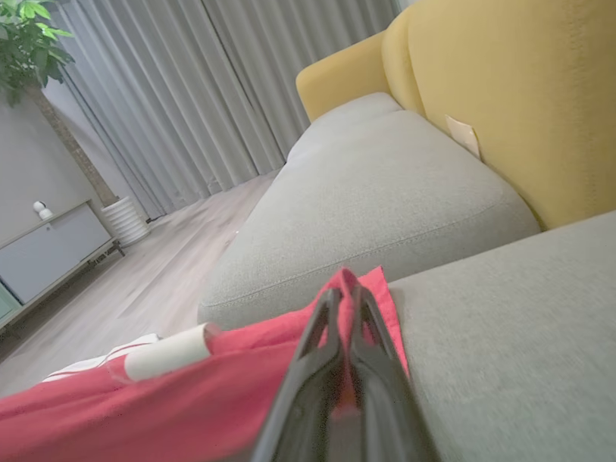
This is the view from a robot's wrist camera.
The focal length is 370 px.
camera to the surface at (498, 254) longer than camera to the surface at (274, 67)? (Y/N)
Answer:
N
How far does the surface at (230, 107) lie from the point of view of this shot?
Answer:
The surface at (230, 107) sits about 3.69 meters away.
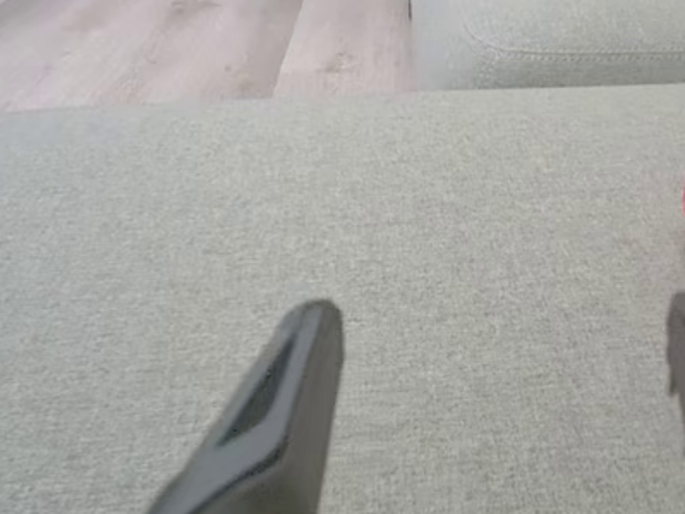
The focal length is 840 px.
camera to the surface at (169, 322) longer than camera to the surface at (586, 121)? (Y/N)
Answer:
N
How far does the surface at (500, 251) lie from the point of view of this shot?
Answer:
The surface at (500, 251) sits about 0.33 meters away.
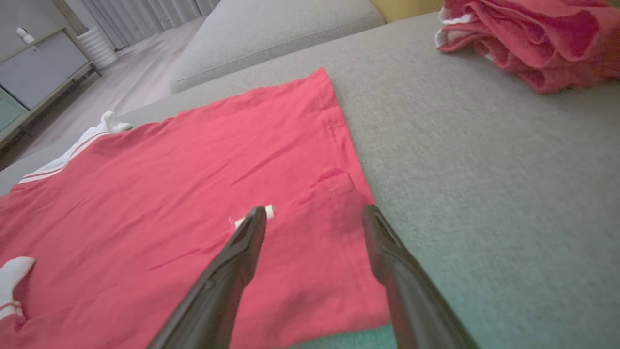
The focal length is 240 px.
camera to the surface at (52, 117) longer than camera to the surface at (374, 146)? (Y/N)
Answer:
Y
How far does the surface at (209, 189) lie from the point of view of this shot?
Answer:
The surface at (209, 189) sits about 0.19 meters away.
